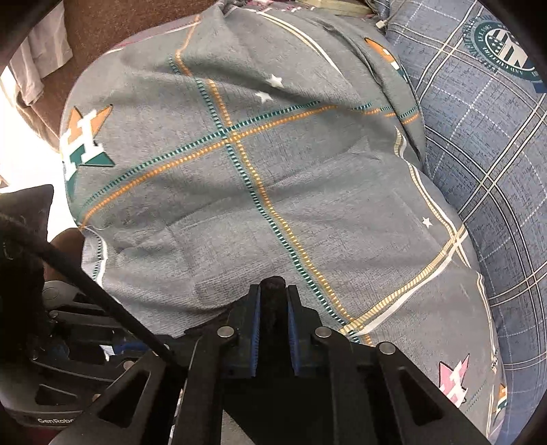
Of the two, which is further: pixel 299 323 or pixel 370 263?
pixel 370 263

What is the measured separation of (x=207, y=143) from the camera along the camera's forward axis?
0.17 metres

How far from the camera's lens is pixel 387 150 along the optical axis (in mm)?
225

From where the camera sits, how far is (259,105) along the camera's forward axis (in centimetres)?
16.6

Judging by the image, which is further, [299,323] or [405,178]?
[405,178]

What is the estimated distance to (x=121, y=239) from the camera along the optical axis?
0.17 meters

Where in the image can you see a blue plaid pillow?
(495, 154)

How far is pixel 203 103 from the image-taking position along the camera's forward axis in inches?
6.07

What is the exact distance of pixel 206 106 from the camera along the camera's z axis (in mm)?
156

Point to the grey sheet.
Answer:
(273, 171)

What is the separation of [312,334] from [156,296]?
0.15m

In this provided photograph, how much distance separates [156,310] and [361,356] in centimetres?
17.4

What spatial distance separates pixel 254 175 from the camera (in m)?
0.19

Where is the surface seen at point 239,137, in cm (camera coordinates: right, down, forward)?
(-2.8, -8.9, 17.6)

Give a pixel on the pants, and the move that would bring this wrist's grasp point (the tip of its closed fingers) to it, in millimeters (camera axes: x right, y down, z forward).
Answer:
(273,301), offset (1, -1, -18)

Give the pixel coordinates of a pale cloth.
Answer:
[38,62]

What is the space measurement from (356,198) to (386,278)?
92 millimetres

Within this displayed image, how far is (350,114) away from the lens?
0.614 ft

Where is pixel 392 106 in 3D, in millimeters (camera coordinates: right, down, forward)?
(162, -171, 205)

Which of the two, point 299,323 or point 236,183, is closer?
point 299,323

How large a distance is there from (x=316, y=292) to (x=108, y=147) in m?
0.23
